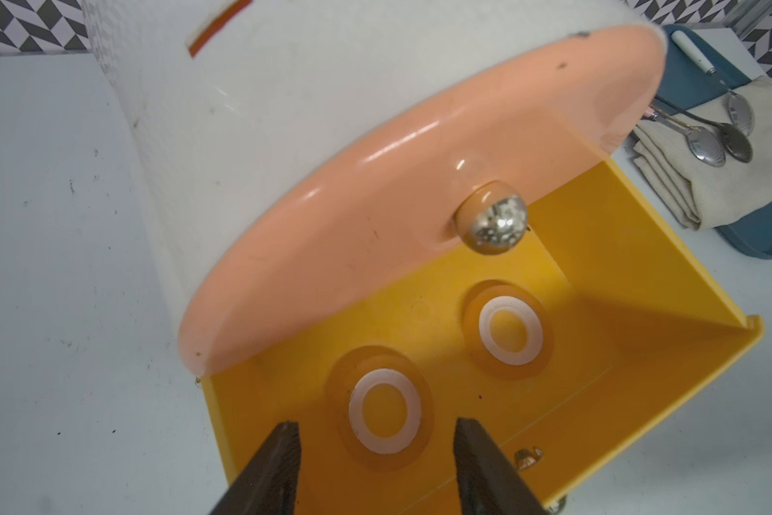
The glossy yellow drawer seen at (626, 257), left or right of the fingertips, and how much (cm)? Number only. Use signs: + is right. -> 15.8
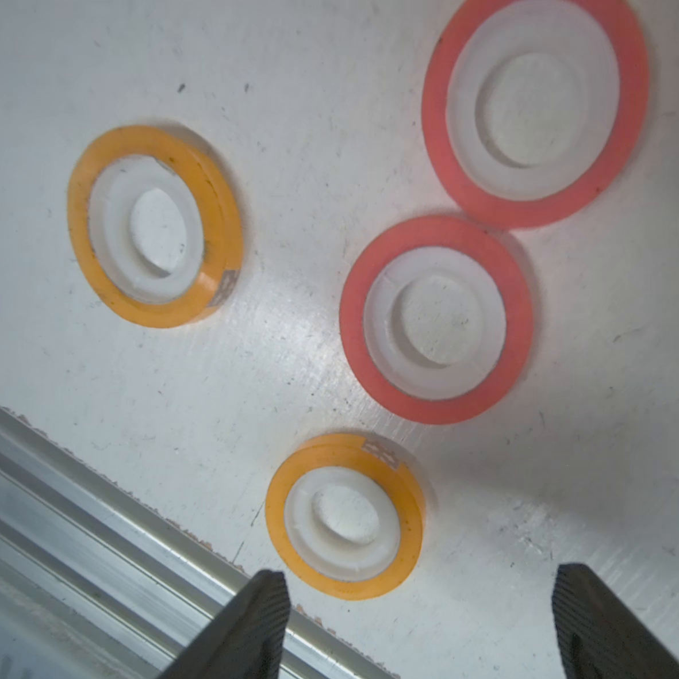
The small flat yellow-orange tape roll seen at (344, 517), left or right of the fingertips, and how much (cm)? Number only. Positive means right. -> -2.1
